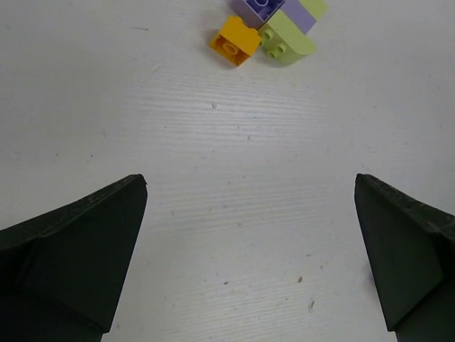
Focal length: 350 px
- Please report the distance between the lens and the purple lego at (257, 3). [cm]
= 29.6
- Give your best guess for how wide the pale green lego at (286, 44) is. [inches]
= 1.7
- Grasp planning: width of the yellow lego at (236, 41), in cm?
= 3.1
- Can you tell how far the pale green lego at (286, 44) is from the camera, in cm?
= 29.6
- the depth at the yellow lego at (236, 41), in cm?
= 27.6
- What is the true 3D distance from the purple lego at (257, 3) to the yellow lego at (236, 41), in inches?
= 1.8
